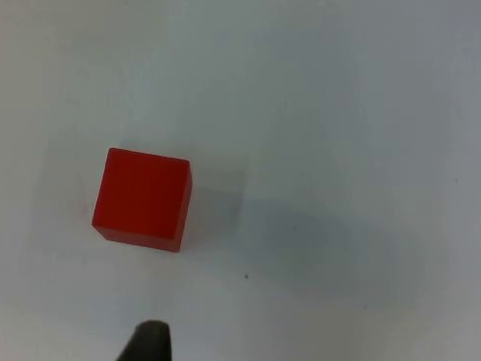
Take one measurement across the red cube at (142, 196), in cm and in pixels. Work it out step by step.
Real size ≈ 5.7 cm
Edge pixels: (134, 244), (151, 154)
Apparent size = √((151 − 134)² + (244 − 154)²) = 92 px
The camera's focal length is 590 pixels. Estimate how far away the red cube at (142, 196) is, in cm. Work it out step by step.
Depth = focal length × real size / apparent size = 590 × 5.7 / 92 = 36.6 cm
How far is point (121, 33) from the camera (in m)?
0.423
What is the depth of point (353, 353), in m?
0.356
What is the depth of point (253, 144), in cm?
39.6
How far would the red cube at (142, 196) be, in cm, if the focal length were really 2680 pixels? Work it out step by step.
Depth = focal length × real size / apparent size = 2680 × 5.7 / 92 = 166.0 cm
